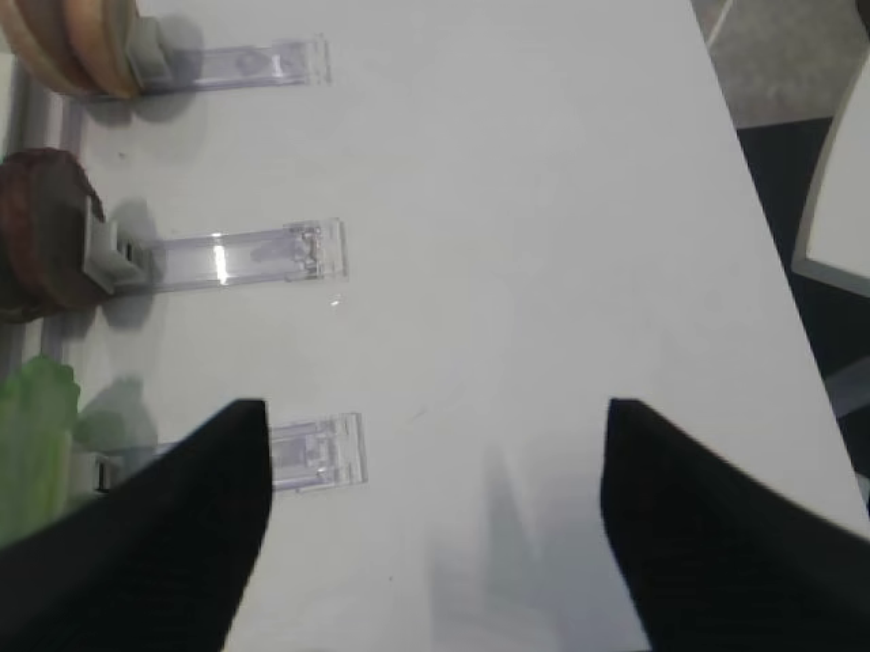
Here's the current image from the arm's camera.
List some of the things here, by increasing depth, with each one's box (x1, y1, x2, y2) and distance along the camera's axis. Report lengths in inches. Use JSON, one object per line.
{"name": "green toy lettuce", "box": [0, 357, 80, 547], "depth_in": 11.8}
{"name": "brown toy patty", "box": [0, 149, 109, 310], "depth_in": 13.1}
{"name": "clear plastic rail", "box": [103, 413, 368, 492], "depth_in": 14.4}
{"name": "tan toy bun", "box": [0, 0, 98, 95], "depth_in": 14.5}
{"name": "tan toy bun", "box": [63, 0, 140, 99], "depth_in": 15.1}

